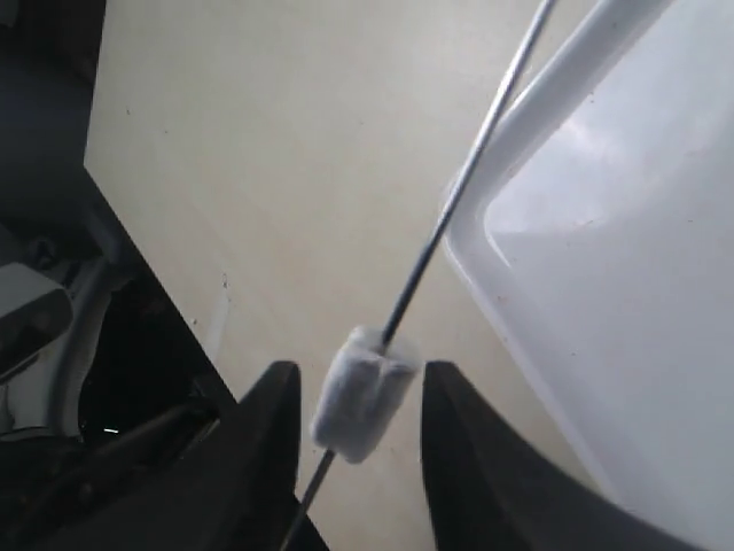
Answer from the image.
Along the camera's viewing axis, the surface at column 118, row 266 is 1155 millimetres out.
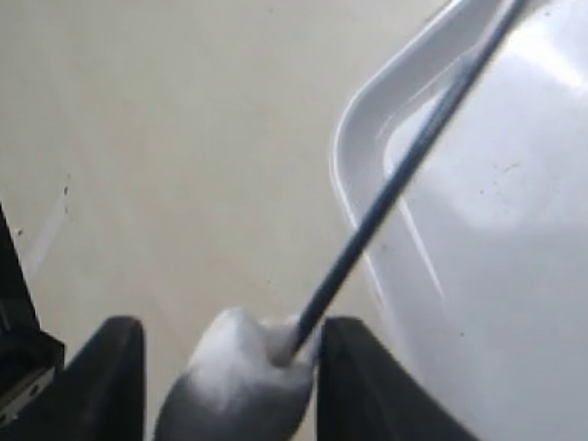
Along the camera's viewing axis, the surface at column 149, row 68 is 420 millimetres out.
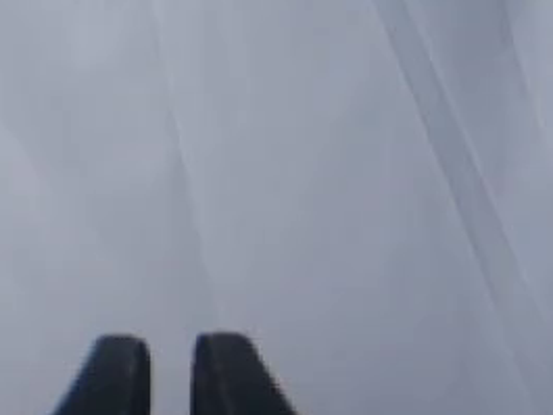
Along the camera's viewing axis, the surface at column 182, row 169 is 832 millimetres out.
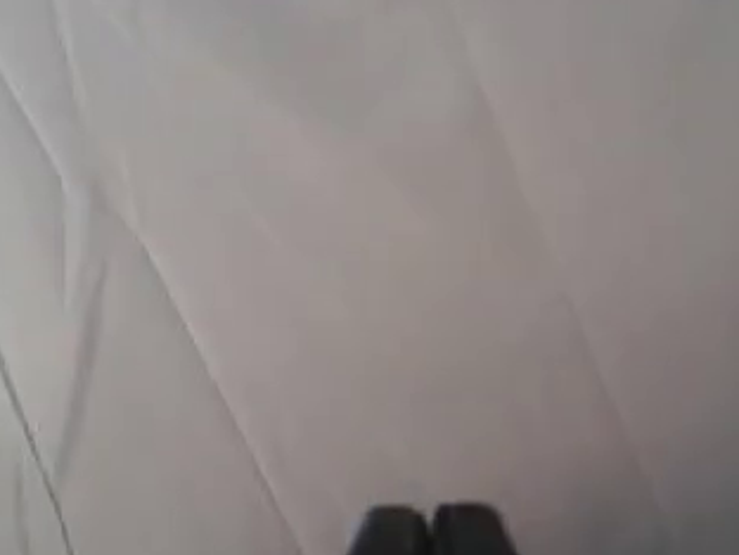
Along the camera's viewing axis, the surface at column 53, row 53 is 791 millimetres out.
